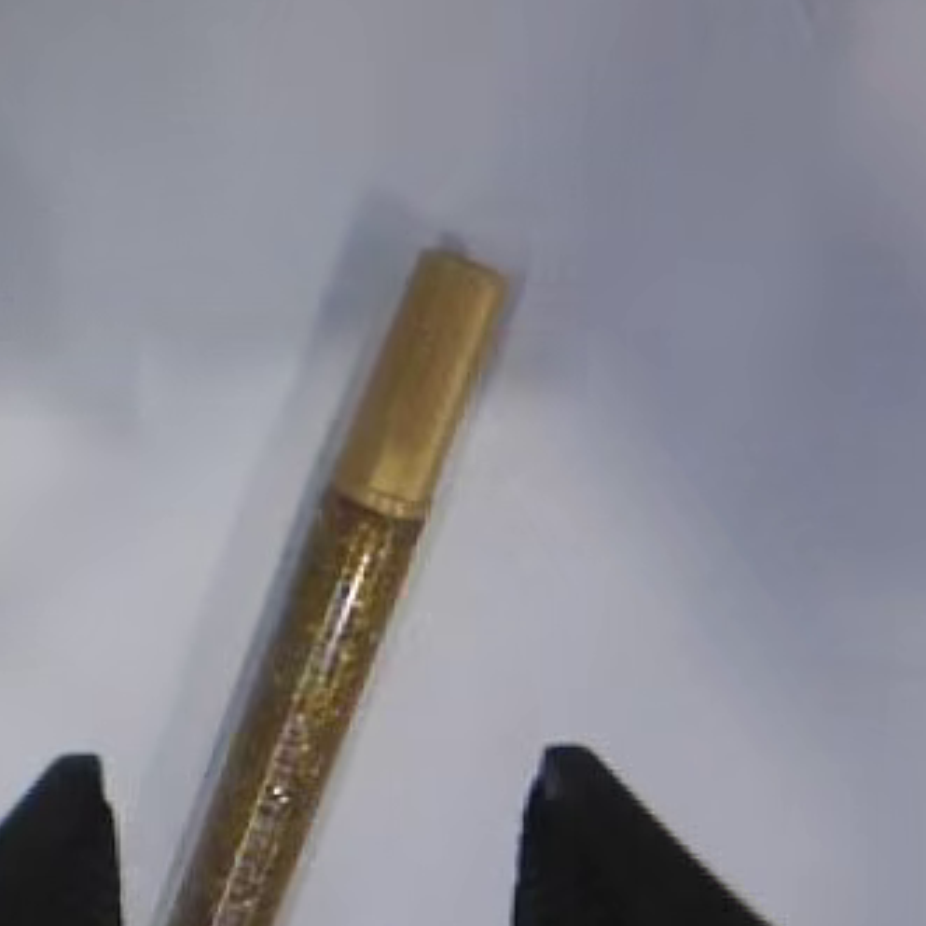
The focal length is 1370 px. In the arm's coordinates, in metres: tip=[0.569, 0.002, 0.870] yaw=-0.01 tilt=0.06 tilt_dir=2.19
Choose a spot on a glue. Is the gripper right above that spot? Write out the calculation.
Glue: pixel (314, 681)
Spot straight below the gripper: (318, 528)
Offset right in the image: about -0.001 m
Offset up in the image: about -0.020 m
Image right, in the arm's axes = (cos(yaw), sin(yaw)) = (cos(-0.01), sin(-0.01)) = (1.000, -0.010)
Image up, in the arm's axes = (-sin(yaw), cos(yaw)) = (0.010, 1.000)
Move = offset right * image right + offset up * image up = -0.001 * (1.000, -0.010) + (-0.020) * (0.010, 1.000) = (-0.001, -0.020) m
Goal = tip + move = (0.569, 0.002) + (-0.001, -0.020) = (0.568, -0.018) m
Distance to move = sqrt((-0.001)^2 + (-0.020)^2) = 0.02002 m
Lined up (within 0.02 m)? 0.02002 >= 0.02, so no
